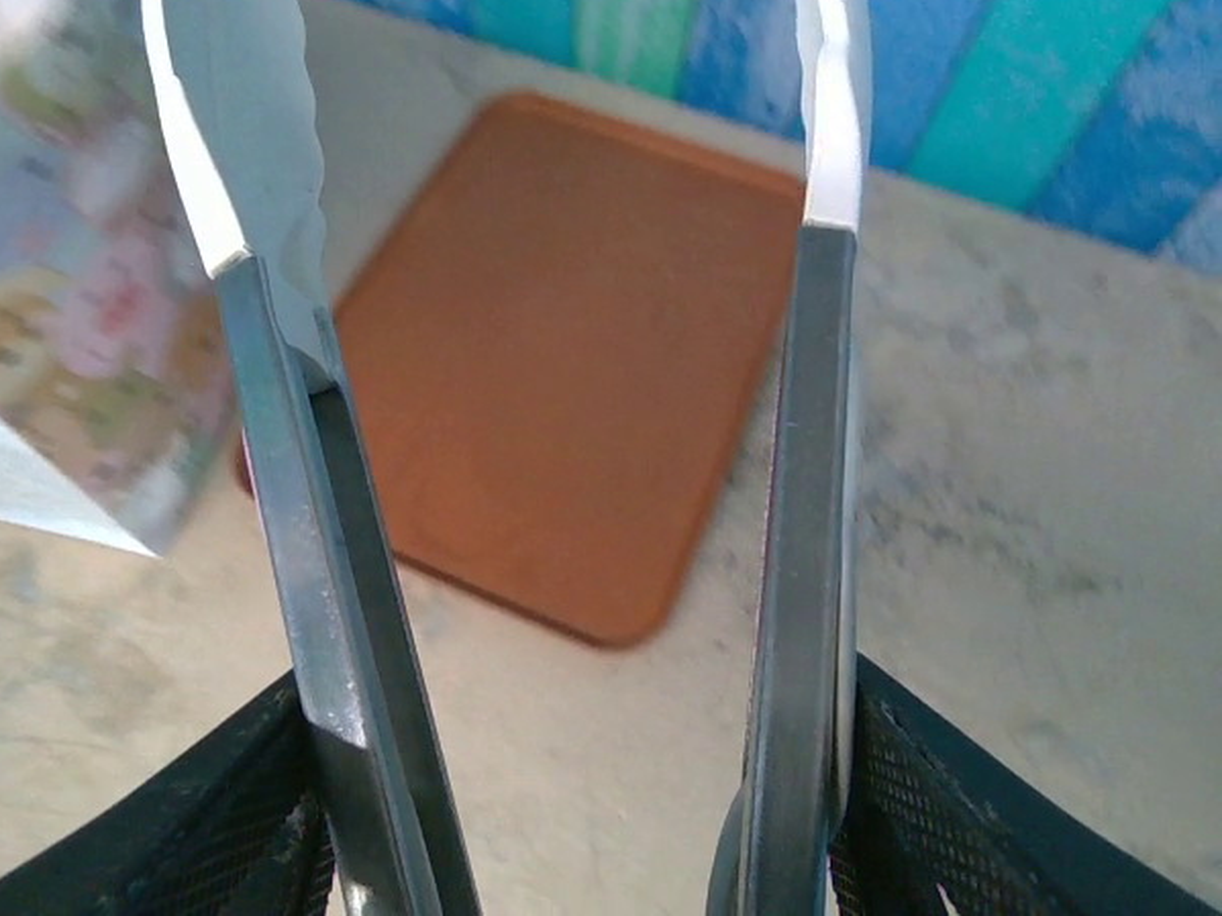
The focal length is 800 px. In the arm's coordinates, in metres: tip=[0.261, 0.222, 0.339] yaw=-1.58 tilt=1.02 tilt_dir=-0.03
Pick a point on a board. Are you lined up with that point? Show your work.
Board: at (570, 345)
Where the gripper would land, going straight down: (563, 844)
Gap right in the image ≈ 0.002 m
Gap up in the image ≈ 0.286 m
Image right, in the arm's axes = (cos(yaw), sin(yaw)) = (cos(-1.58), sin(-1.58)) = (-0.009, -1.000)
Image up, in the arm's axes = (-sin(yaw), cos(yaw)) = (1.000, -0.009)
Move = gap right × image right + gap up × image up = 0.002 × (-0.009, -1.000) + 0.286 × (1.000, -0.009) = (0.286, -0.005) m
Target = tip + move = (0.261, 0.222) + (0.286, -0.005) = (0.547, 0.217) m
Length of the move = √(0.286² + (-0.005)²) = 0.286 m
Lined up (within 0.02 m)? 0.286 ≥ 0.02, so no
